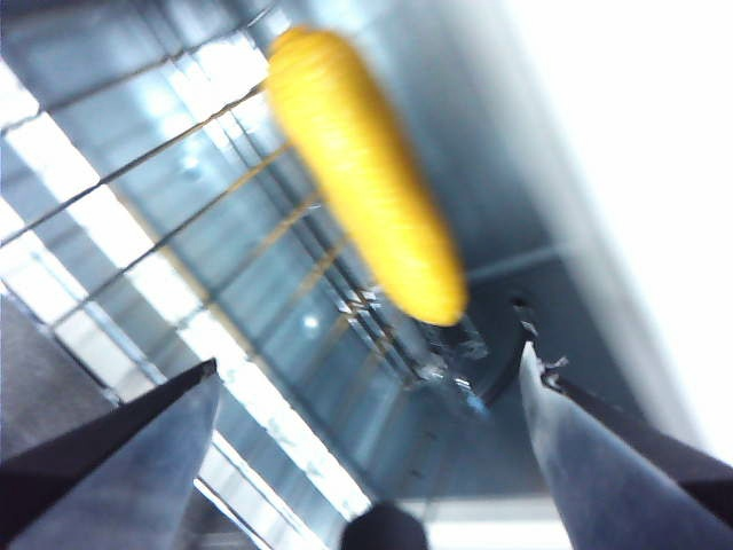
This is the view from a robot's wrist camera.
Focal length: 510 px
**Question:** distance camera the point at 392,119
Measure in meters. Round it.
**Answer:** 0.21 m

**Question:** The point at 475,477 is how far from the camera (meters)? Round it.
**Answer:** 0.06 m

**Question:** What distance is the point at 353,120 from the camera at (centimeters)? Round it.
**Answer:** 19 cm

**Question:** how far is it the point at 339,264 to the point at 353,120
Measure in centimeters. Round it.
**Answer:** 13 cm

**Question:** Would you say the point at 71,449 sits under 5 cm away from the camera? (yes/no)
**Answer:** no

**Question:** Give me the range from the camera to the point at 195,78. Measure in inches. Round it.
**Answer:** 10 in

